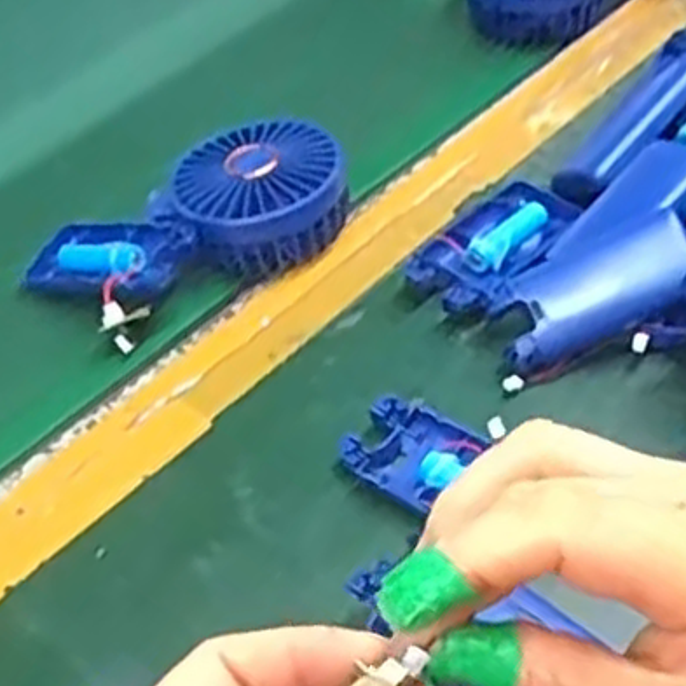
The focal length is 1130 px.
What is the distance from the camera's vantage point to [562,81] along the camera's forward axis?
0.649 m

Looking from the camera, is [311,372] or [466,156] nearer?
[311,372]

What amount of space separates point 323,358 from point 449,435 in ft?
0.262

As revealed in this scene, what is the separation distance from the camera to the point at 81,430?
0.510 m

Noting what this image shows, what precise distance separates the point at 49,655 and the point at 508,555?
251 mm

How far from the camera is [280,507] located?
0.468 metres

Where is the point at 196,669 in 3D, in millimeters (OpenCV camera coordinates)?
(-38, 84, 283)

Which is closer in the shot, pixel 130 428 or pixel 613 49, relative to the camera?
pixel 130 428

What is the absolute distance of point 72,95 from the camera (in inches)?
34.07

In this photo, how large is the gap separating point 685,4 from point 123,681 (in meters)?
0.513

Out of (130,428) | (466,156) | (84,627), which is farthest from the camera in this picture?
(466,156)

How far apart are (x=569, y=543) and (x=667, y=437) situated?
267 mm

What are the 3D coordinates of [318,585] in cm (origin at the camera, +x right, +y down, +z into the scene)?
(-1.0, 9.7, 44.2)

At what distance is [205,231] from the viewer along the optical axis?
549 millimetres

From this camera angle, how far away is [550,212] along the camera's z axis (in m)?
0.571

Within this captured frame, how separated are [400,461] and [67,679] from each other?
0.163 metres

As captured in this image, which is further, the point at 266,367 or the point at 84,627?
the point at 266,367

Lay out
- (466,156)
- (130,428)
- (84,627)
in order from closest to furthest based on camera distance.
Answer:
(84,627)
(130,428)
(466,156)

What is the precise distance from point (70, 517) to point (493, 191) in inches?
10.21

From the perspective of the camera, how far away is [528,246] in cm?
56.7

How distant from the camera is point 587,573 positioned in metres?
0.243

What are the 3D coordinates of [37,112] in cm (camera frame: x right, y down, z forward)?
(-22.4, -16.6, 84.9)

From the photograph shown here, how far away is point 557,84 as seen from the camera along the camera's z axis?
0.647 metres
